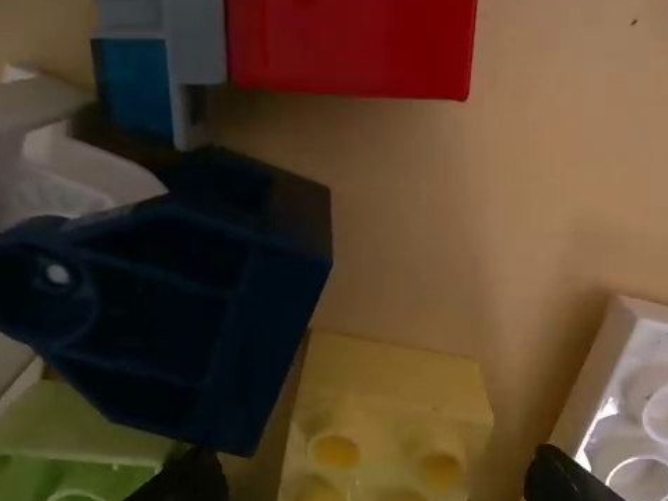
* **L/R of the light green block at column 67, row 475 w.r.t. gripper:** Left
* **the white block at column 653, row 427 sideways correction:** 5.1 centimeters right
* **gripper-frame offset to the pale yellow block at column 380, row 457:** 0.1 centimeters right / 0.6 centimeters up / 0.2 centimeters back
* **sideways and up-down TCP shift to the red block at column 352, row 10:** 0.3 centimeters left / 7.3 centimeters up
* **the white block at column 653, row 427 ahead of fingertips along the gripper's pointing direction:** 0.7 centimeters
